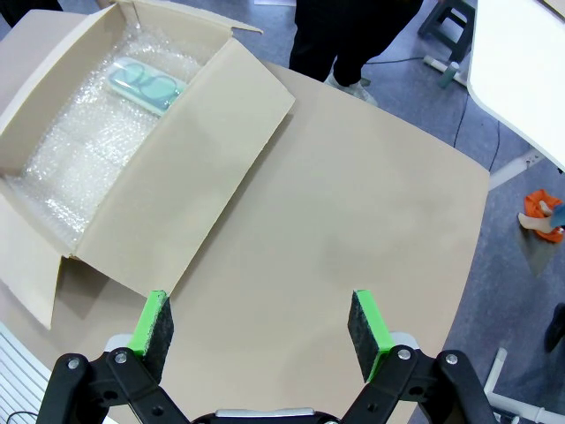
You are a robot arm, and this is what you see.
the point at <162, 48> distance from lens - 46.4 cm
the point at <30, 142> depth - 39.6 cm
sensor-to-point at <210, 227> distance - 39.0 cm
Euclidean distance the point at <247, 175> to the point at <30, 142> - 37.5 cm
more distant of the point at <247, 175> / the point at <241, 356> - The point at <247, 175>
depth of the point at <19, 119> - 35.5 cm
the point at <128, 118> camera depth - 44.0 cm
